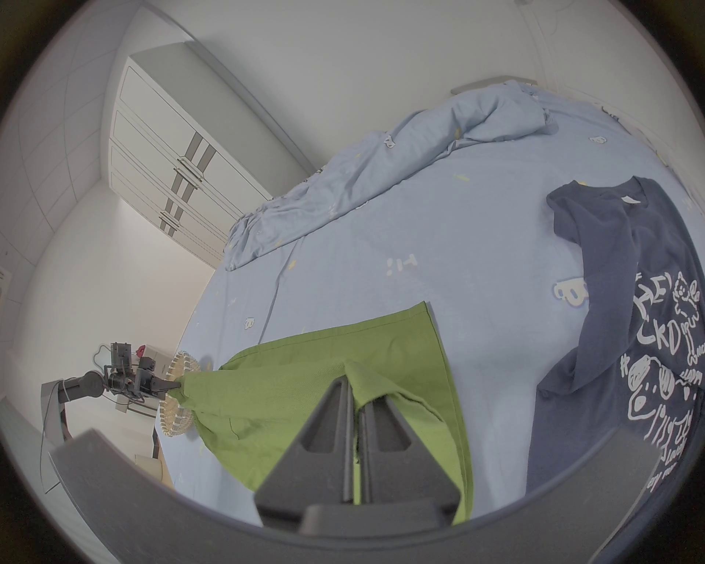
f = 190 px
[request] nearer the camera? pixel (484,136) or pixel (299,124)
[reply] pixel (484,136)
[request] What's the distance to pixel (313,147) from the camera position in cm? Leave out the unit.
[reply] 125.0
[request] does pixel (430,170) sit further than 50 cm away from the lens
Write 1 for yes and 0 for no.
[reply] 0
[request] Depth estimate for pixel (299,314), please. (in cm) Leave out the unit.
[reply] 35.6
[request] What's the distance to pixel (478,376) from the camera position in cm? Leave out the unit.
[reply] 15.1
